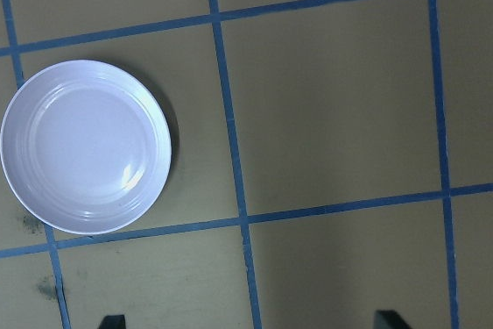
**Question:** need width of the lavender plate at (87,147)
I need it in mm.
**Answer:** Looks like 200 mm.

